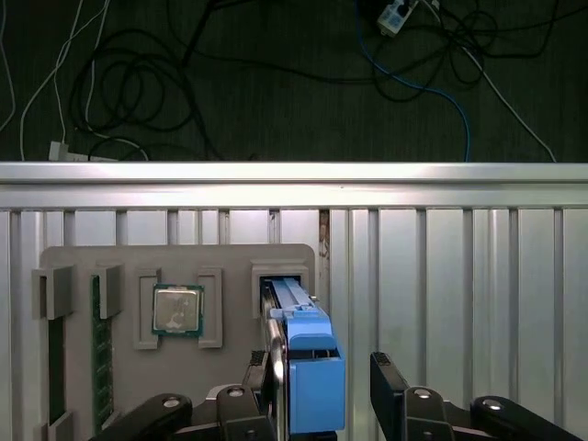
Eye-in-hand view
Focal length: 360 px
depth of the ribbed metal table located at (459, 276)
Measure in cm.
Roughly 30.0 centimetres
Estimate how far from the lens the surface at (374, 61) is. Measure in cm.
Roughly 114.7 centimetres
Between the green memory stick located at (96, 341) and the grey holder plate located at (230, 262), what's the distance, in cm?
Roughly 10.7 centimetres
The surface at (131, 99) from the processor chip located at (178, 307), distance, in cm?
Roughly 104.3 centimetres
Which lies at the greater depth: the surface at (550, 82) or the grey holder plate located at (230, 262)?
The surface at (550, 82)
I want to know how far the surface at (501, 67) is from the camera. Measure in cm.
Roughly 117.0 centimetres
Let me know whether the processor chip located at (178, 307) is farther from the camera than 60 centimetres.
No
What's the 3D distance the surface at (501, 67) to the ribbed metal table located at (459, 276), in cm?
Roughly 116.4 centimetres
